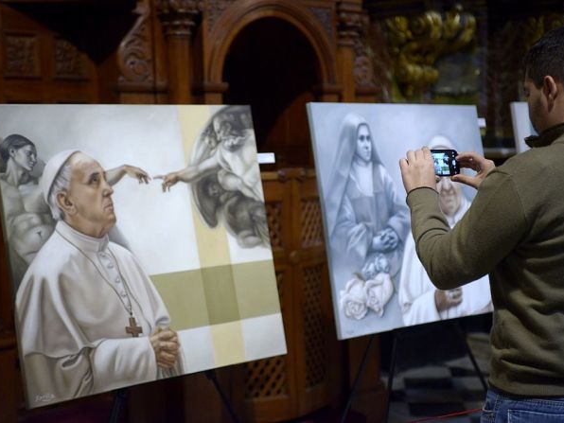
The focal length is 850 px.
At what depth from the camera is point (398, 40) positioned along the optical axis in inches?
211

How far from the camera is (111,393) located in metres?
4.25

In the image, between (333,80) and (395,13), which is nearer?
(333,80)

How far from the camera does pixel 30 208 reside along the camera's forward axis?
9.13ft

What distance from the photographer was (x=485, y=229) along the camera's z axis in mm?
1769

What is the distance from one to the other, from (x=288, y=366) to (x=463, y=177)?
2.24 meters

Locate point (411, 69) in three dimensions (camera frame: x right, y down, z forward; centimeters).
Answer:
(83, -91, 541)

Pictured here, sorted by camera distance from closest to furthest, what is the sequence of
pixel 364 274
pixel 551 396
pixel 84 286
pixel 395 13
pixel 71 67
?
pixel 551 396 < pixel 84 286 < pixel 364 274 < pixel 71 67 < pixel 395 13

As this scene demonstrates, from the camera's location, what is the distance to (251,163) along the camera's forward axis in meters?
3.41

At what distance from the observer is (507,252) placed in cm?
179

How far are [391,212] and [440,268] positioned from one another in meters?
1.87

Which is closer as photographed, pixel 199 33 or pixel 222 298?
pixel 222 298

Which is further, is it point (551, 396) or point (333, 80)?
point (333, 80)

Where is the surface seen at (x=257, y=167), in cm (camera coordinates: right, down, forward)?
(-10, -18, 344)

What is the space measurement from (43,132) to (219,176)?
73 centimetres

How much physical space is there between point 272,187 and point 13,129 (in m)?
1.54

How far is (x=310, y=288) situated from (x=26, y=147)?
1868 mm

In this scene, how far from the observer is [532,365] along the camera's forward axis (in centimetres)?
184

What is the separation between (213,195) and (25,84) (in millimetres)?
1541

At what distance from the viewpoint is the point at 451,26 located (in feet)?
17.6

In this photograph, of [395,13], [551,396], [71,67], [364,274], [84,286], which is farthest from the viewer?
[395,13]

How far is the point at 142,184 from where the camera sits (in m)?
3.07

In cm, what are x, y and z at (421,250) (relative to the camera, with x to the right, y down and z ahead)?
(31, 9, 189)
